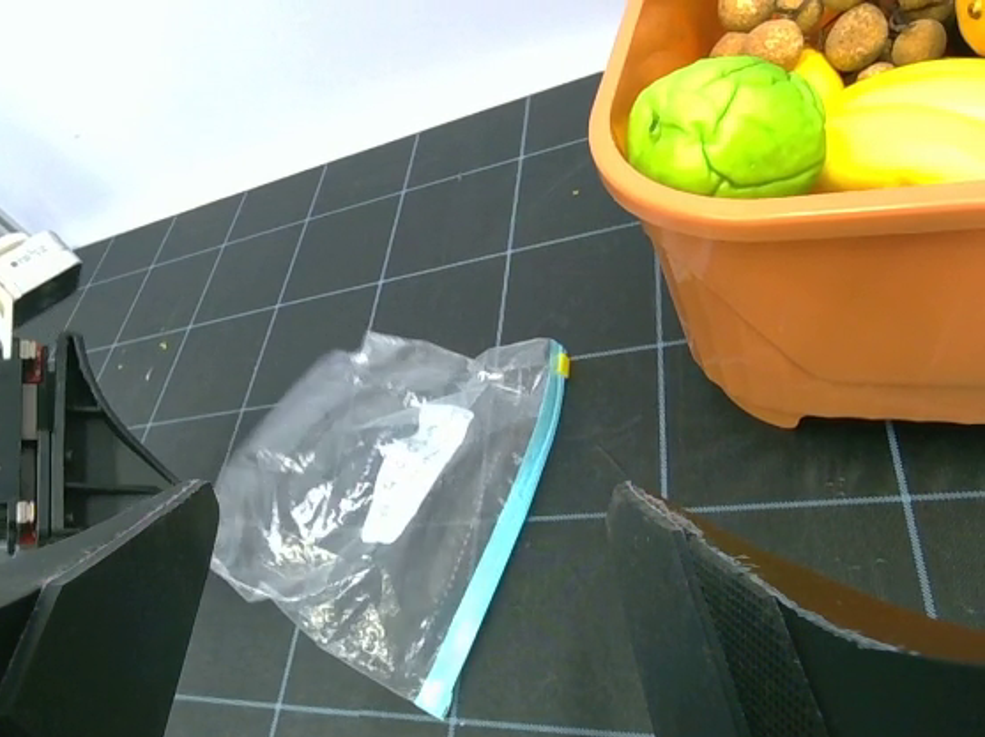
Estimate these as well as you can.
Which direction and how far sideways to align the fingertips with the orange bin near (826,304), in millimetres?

146 mm right, more or less.

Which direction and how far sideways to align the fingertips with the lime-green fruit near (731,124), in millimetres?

109 mm right, more or less.

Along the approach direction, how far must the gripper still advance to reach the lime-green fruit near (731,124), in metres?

I'd say 0.149 m.

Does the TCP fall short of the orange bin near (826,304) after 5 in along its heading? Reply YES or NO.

NO

